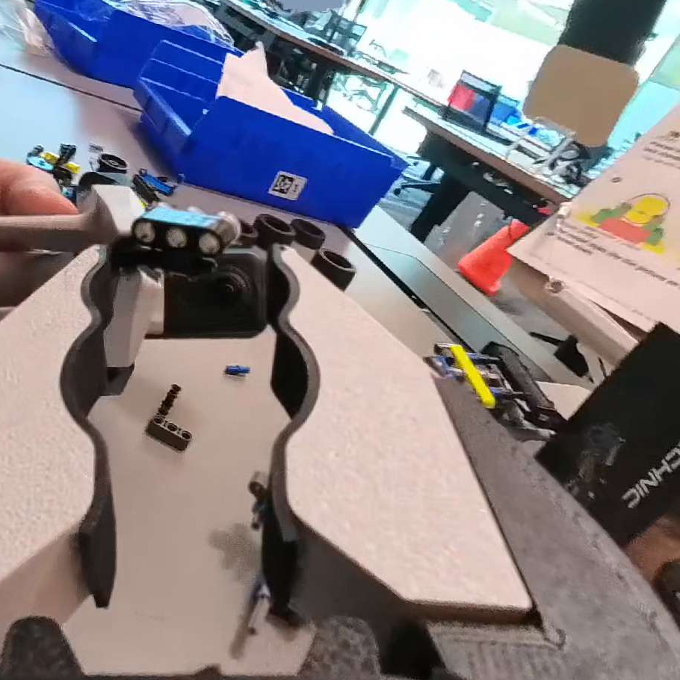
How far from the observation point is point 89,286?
0.106 m

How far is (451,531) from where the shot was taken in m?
0.076

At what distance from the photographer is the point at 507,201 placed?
2219 mm

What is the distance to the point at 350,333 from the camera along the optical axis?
0.345 feet
